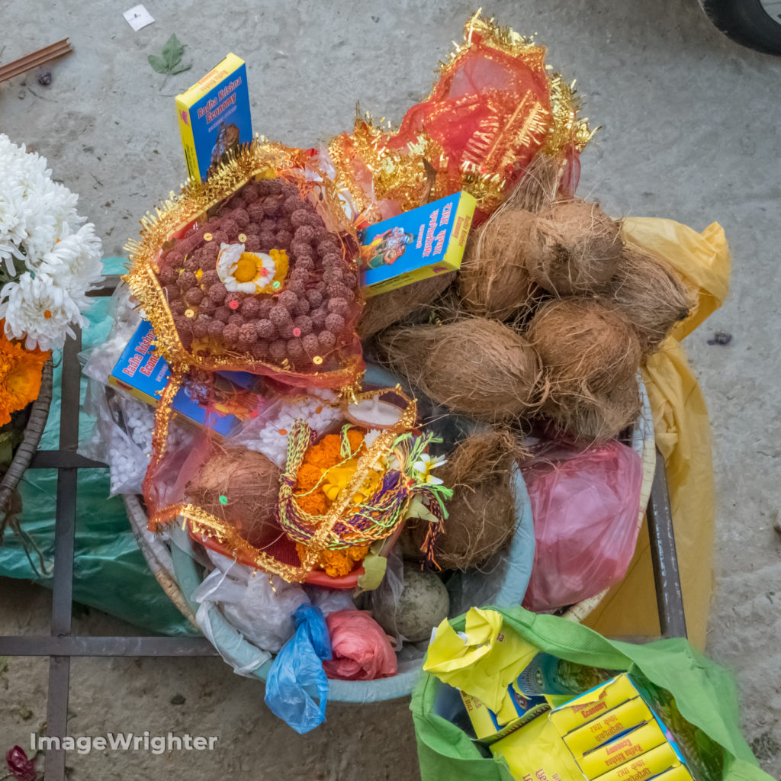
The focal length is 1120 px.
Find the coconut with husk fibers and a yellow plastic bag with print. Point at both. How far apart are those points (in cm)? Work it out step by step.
Coconut with husk fibers: at (467, 365), depth ≈ 91.2 cm
Yellow plastic bag with print: at (675, 439), depth ≈ 107.1 cm
Offset in the image plane ≈ 21.9 cm
Depth offset = 107.1 - 91.2 = 15.9 cm
Straight-line distance = sqrt(offset in the image plane^2 + depth offset^2) = sqrt(21.9^2 + 15.9^2) = 27.1 cm
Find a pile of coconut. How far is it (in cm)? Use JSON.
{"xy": [527, 344], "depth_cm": 93.6}
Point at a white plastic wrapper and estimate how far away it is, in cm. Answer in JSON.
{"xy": [120, 407], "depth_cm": 96.9}
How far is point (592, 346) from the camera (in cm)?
91.4
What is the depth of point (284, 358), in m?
0.87
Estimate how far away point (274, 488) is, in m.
0.90
